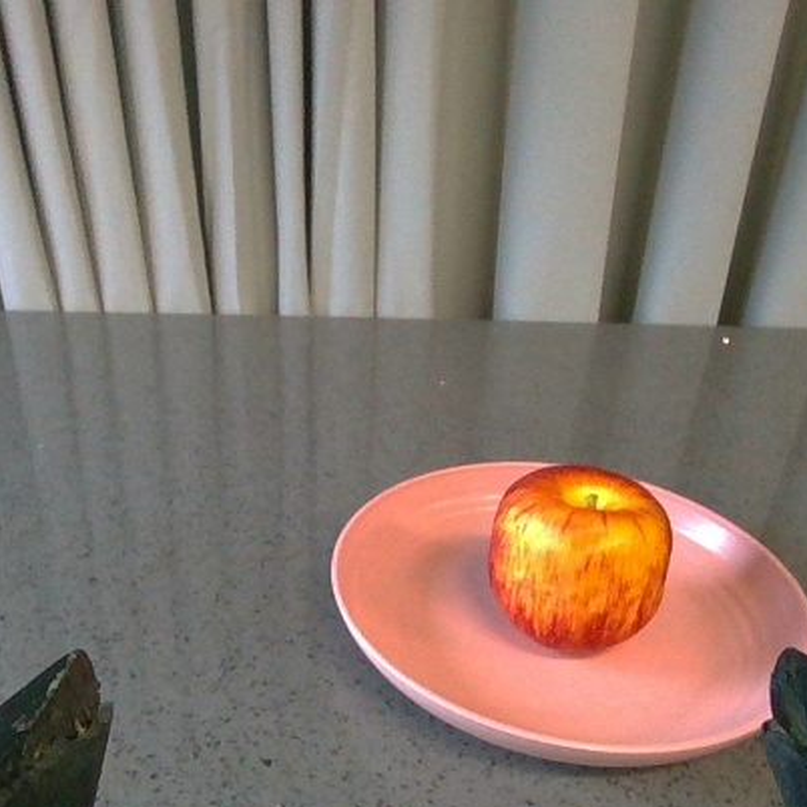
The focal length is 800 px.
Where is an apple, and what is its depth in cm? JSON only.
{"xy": [581, 557], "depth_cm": 29.0}
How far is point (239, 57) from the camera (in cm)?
61.3
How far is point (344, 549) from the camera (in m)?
0.349
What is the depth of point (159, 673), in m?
0.319
